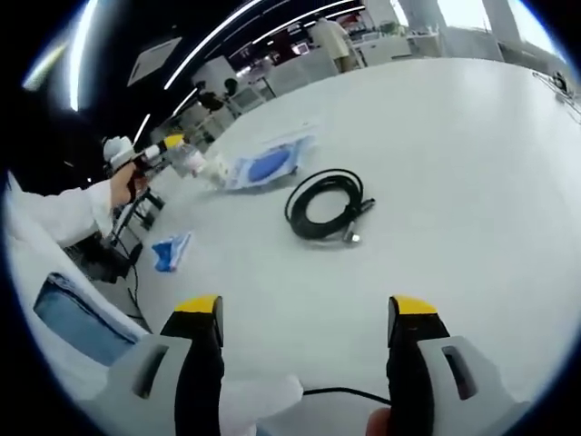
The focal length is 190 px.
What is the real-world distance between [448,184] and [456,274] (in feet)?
0.370

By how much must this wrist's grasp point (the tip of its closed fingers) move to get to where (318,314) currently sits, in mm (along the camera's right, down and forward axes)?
(5, 45, 41)

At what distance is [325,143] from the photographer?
363 mm

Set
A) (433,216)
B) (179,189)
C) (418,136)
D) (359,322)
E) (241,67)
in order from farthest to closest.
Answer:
(241,67) > (179,189) > (418,136) > (433,216) > (359,322)

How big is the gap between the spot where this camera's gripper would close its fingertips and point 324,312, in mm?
59

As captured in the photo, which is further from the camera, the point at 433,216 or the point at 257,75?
the point at 257,75

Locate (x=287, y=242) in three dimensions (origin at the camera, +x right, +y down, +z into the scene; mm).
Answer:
(-18, 39, 249)

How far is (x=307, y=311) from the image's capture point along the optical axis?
177 millimetres

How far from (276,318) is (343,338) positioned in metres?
0.078

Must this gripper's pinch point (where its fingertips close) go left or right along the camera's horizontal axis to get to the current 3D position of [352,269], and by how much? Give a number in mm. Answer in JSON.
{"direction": "right", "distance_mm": 41}

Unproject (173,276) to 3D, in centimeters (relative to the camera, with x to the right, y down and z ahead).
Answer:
(-27.7, 14.0, 33.4)

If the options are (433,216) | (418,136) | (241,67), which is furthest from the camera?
(241,67)

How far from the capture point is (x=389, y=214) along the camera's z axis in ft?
0.660

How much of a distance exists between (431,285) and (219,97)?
3.966 meters

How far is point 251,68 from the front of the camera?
9.206 ft

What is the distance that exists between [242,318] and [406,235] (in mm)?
211

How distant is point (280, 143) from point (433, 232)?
413 mm

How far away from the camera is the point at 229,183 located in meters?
0.422

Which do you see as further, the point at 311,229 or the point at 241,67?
the point at 241,67

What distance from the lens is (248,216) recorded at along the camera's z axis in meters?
0.328

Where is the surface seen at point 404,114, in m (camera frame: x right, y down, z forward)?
(0.207, -0.196, 0.310)

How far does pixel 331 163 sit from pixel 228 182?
25.0 cm

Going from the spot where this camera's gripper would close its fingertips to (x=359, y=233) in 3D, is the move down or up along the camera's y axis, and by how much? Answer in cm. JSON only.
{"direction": "up", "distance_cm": 3.2}

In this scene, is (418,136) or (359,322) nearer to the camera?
(359,322)

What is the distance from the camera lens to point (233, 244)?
300 mm

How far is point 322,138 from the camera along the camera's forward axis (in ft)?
1.258

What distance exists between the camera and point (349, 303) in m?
0.162
